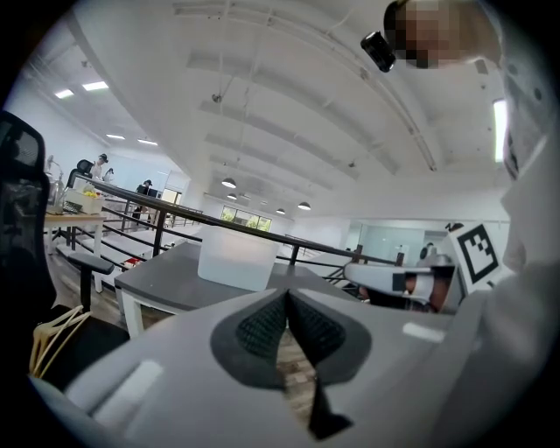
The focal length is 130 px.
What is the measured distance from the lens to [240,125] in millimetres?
3245

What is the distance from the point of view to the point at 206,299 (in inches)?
15.41

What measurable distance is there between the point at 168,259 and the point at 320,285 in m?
0.99

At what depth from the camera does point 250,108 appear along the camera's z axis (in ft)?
8.41

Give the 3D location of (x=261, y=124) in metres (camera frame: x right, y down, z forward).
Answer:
(-0.621, -2.671, 3.055)

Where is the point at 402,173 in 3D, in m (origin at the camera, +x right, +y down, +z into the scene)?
(3.593, -1.499, 3.041)

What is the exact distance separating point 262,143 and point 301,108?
1.97 metres

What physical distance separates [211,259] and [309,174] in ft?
17.73

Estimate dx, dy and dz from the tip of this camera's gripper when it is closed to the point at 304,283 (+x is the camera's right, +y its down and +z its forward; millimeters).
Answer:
(130, 369, 748)

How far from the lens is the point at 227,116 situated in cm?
278.4

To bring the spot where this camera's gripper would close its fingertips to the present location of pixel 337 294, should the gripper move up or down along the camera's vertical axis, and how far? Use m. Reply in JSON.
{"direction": "down", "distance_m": 0.416}

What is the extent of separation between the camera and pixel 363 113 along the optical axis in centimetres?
191.4

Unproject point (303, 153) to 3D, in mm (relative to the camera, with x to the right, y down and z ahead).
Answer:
(627, -2294, 4017)

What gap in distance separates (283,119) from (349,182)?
3507 mm

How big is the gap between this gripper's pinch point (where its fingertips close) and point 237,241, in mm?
485

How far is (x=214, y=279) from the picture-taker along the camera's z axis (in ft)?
1.76

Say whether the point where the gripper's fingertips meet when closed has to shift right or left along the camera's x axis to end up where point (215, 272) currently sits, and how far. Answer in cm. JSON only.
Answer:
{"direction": "left", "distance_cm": 31.7}

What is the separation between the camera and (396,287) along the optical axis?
0.342 feet

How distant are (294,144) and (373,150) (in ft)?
6.99

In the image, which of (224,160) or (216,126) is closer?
(216,126)

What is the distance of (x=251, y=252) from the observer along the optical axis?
565mm

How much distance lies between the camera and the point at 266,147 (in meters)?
4.16

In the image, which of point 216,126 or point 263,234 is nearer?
point 263,234

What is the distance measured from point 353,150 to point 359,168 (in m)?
0.96

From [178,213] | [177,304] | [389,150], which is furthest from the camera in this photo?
[389,150]

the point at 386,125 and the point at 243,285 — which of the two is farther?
the point at 386,125

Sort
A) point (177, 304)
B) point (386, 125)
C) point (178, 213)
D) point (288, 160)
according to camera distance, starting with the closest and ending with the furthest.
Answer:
1. point (177, 304)
2. point (178, 213)
3. point (386, 125)
4. point (288, 160)
